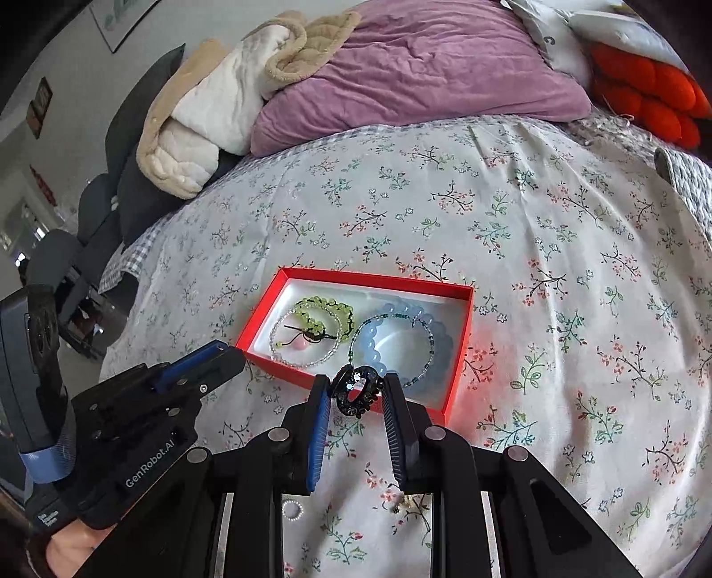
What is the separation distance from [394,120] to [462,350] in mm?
510

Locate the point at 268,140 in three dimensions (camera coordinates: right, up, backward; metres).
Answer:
(-0.214, 0.416, -0.541)

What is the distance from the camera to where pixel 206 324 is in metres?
0.330

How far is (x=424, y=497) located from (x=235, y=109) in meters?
0.813

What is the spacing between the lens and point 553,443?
0.466 ft

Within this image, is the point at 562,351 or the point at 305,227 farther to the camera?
the point at 305,227

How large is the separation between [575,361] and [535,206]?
7.28 inches

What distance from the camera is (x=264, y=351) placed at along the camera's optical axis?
0.228 metres

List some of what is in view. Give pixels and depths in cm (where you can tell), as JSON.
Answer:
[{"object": "pearl ring", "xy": [293, 509]}, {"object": "black beaded ring", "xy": [356, 390]}, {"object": "red box", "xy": [459, 356], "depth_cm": 15.6}, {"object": "blue bead bracelet", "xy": [401, 340]}, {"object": "green bead bracelet", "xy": [328, 306]}]

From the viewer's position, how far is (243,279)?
1.132 ft

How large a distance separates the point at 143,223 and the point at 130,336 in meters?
0.535

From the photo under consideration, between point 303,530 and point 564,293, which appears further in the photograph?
point 564,293

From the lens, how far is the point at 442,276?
0.252 meters

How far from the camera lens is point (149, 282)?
544mm

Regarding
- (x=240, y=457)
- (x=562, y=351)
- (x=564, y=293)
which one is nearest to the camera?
(x=240, y=457)

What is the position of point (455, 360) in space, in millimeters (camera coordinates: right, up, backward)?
(60, -29, -157)

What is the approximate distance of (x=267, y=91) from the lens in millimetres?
481

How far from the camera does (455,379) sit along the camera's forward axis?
152mm
